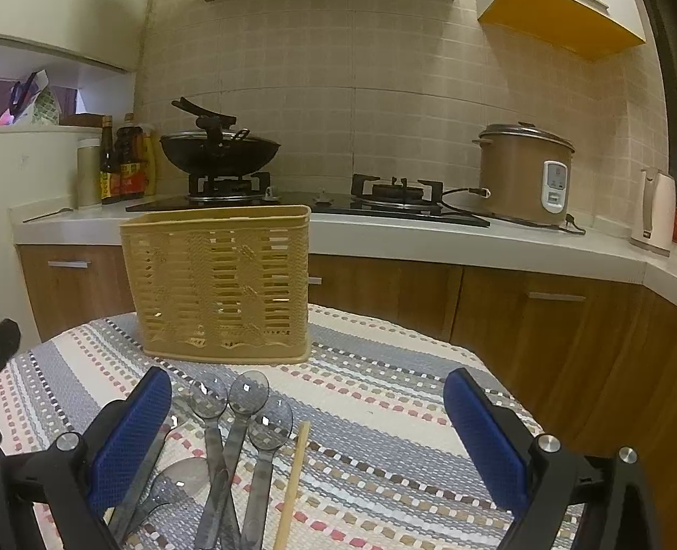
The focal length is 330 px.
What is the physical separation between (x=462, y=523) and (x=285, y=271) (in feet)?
0.79

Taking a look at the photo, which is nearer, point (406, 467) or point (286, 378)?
point (406, 467)

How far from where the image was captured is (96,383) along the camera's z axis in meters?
0.25

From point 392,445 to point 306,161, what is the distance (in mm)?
952

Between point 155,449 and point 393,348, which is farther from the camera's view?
point 393,348

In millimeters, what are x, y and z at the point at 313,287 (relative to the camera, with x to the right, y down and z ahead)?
(-39, 21, 529)

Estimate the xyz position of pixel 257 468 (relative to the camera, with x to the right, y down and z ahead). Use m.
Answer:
(-0.053, 0.131, 0.193)

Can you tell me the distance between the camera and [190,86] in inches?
37.22

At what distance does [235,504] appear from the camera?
16.3 cm

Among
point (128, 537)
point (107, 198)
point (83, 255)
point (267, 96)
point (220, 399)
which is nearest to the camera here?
point (128, 537)

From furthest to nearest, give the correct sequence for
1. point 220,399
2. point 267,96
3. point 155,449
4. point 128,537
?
point 267,96 → point 220,399 → point 155,449 → point 128,537

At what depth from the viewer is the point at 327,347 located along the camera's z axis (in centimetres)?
34.8

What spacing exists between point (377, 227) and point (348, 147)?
0.62 m

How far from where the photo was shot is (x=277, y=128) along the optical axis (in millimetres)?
992

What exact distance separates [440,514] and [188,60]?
1.32 meters

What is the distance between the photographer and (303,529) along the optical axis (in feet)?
0.49

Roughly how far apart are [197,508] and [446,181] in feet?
3.52

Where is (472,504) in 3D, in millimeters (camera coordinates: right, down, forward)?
(91, 146, 164)

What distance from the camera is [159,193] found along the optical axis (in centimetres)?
104.8

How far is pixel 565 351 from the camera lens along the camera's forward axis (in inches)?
21.76

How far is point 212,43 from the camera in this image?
0.90m

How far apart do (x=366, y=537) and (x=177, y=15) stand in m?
1.46

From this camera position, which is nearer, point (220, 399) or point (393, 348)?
point (220, 399)
